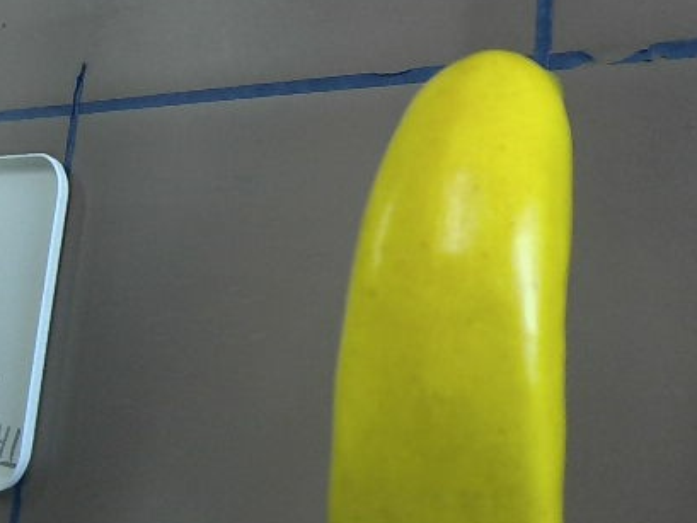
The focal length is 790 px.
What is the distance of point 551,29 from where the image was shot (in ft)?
1.43

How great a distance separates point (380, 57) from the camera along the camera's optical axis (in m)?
0.50

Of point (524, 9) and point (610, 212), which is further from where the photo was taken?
point (524, 9)

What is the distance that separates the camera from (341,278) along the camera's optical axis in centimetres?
49.6

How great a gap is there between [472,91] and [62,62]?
603 mm

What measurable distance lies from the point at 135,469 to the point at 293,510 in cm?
13.9

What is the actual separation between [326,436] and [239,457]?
0.225ft

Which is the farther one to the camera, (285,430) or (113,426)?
(113,426)

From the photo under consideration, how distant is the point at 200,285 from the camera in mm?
558

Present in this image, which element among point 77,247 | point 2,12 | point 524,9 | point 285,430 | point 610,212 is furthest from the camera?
point 2,12

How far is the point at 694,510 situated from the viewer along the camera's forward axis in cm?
37.3

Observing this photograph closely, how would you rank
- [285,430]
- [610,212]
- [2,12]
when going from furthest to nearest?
[2,12]
[285,430]
[610,212]

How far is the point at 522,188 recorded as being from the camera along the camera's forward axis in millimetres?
136

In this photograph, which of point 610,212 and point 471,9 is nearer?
point 610,212

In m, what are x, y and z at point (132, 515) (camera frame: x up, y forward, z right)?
(-0.175, 0.566, -0.150)

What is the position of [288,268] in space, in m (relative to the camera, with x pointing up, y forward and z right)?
(-0.004, 0.518, -0.039)

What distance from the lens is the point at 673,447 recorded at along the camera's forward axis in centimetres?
38.1

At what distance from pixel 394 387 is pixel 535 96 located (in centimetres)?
6.6

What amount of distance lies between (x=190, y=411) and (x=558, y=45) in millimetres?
338

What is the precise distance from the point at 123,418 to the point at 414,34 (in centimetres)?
34.0

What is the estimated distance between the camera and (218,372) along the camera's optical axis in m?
0.54

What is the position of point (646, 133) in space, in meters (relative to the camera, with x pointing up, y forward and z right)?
(0.066, 0.402, 0.155)

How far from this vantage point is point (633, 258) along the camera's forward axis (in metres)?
0.40
